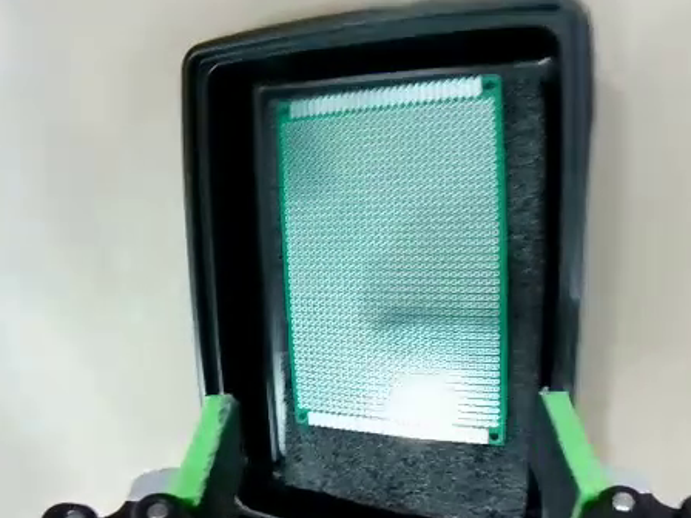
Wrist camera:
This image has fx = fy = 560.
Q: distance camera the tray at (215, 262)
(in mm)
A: Its depth is about 201 mm.
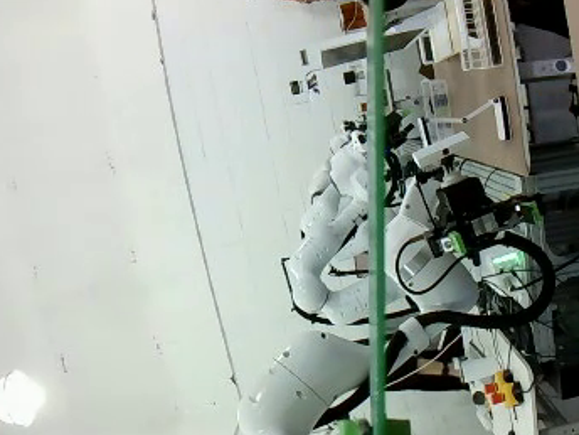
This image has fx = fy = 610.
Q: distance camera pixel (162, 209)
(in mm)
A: Its depth is about 4915 mm.
